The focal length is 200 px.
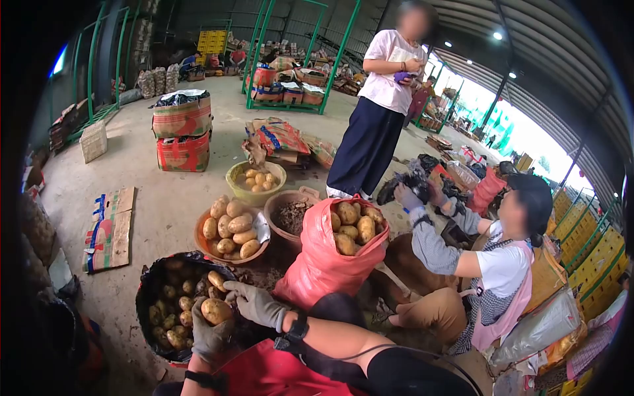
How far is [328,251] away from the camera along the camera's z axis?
57.5 centimetres

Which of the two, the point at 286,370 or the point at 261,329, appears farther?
the point at 261,329

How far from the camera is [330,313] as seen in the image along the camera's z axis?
1.461ft

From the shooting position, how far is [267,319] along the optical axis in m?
0.368

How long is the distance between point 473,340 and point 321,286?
29.32 inches

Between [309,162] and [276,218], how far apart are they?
2.331ft

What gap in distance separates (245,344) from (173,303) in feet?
1.225

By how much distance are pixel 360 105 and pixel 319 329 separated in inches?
45.34

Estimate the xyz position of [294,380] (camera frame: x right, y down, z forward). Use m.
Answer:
(-0.102, 0.487, 0.413)

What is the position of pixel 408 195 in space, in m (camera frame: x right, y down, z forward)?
(0.313, -0.054, 0.771)

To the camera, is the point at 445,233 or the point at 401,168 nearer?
the point at 445,233

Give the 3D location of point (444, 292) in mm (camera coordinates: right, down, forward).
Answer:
(380, 278, 559)

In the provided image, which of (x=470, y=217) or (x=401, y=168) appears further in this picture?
(x=401, y=168)

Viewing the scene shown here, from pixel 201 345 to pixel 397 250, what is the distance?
3.975ft

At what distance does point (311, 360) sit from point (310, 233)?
0.377 metres

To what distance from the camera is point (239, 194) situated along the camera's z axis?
1.177 metres

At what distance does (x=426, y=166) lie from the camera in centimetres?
254.2

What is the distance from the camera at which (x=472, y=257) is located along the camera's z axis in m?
0.515

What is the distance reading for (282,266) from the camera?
1017mm

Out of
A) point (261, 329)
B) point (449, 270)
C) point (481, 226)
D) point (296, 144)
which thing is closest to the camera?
point (449, 270)

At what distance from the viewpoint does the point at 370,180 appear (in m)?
1.486

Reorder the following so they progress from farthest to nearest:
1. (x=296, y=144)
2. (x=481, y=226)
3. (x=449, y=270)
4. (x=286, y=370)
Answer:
(x=296, y=144)
(x=481, y=226)
(x=449, y=270)
(x=286, y=370)

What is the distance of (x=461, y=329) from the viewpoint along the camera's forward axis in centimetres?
57.5
